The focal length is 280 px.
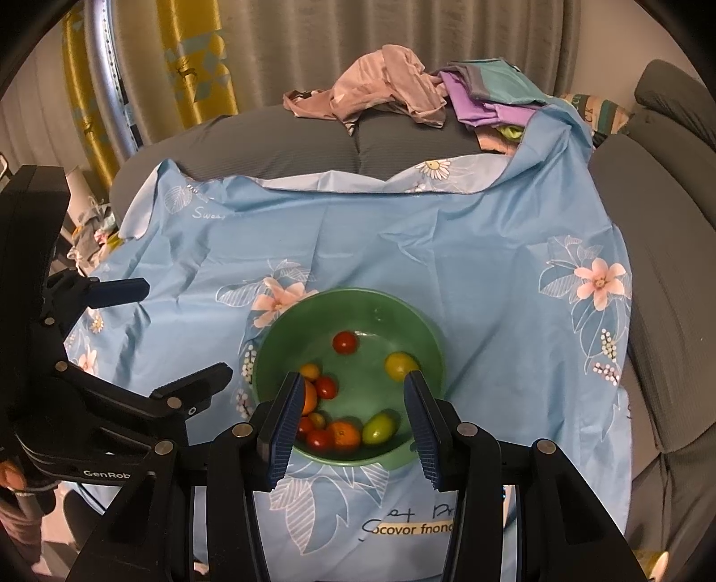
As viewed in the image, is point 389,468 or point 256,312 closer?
point 389,468

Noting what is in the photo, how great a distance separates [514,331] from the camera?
38.3cm

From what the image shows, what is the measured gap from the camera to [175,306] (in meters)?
0.414

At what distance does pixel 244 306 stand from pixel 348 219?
0.882ft

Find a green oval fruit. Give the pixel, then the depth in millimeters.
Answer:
[378,427], 283 millimeters

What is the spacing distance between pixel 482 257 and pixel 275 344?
0.395m

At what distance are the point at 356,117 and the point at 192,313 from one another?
0.525 metres

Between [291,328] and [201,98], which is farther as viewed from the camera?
[201,98]

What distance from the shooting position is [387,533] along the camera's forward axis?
22.9 cm

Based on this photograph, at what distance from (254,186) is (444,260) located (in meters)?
0.437

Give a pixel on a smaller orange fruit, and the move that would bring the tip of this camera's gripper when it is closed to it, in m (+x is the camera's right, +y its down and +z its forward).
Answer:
(343, 434), offset (-0.015, 0.102, 0.147)

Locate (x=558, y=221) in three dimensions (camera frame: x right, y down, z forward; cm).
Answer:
(42.1, -17.8, 44.1)

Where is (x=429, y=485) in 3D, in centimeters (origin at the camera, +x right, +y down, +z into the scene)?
(8.4, 20.6, 26.2)

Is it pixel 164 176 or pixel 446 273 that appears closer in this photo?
pixel 446 273

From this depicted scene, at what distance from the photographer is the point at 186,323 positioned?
16.37 inches

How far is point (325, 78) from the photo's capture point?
2.320ft

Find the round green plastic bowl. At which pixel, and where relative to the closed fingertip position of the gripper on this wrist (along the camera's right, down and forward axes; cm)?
[429,334], offset (7.9, -0.6, 16.8)

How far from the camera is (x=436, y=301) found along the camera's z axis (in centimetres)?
41.9

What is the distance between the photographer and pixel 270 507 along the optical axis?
0.811ft

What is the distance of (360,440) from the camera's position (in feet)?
0.927
